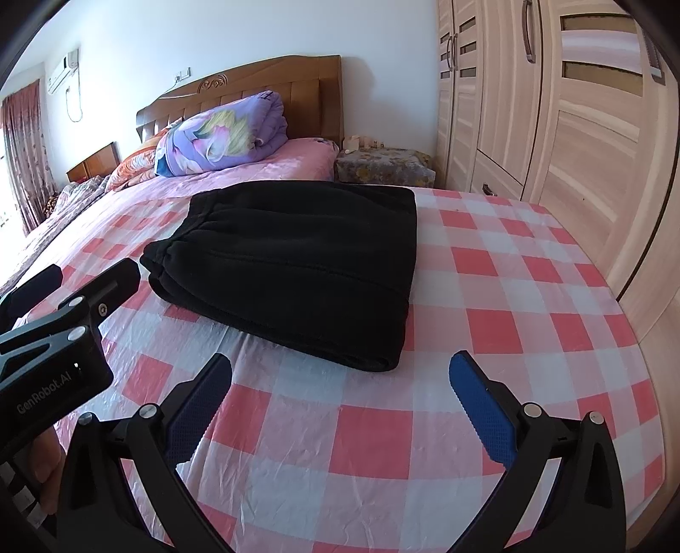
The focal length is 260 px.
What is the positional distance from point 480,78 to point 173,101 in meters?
2.14

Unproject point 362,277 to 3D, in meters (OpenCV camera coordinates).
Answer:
(0.017, -0.005, 0.225)

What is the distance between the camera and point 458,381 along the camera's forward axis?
0.331 ft

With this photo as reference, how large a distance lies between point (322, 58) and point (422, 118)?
0.78 metres

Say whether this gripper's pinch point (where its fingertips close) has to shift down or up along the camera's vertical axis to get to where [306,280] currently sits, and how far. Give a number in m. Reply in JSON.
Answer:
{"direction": "up", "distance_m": 0.039}

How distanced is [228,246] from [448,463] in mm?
289

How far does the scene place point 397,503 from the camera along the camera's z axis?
5.48 inches

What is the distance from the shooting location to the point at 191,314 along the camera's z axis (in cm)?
28.1

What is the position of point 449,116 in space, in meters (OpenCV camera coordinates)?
(0.590, -0.918, 1.152)

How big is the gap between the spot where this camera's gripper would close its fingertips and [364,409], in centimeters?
9.8

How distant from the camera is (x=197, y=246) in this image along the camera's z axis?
0.843 feet

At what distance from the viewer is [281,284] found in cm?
22.0

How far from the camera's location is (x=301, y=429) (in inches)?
7.37

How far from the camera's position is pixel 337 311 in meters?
0.20

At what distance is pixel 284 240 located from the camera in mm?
273

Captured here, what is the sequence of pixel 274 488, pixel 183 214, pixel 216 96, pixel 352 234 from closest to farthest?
pixel 274 488 < pixel 352 234 < pixel 183 214 < pixel 216 96

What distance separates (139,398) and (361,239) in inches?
11.67

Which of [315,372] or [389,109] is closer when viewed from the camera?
[315,372]

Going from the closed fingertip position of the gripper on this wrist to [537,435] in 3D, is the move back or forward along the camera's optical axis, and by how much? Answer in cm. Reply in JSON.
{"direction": "back", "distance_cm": 7.8}

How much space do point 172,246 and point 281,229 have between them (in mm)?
129

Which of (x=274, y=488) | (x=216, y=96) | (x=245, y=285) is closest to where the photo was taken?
(x=274, y=488)

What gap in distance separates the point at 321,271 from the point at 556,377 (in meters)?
0.26

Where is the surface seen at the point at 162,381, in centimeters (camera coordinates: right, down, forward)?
(-18.9, 10.3, 21.5)

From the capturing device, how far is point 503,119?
0.59m

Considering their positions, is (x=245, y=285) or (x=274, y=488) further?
(x=245, y=285)

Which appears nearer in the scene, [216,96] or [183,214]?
[183,214]

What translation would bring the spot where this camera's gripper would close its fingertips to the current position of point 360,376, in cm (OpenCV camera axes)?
(1.5, 4.5, 9.2)
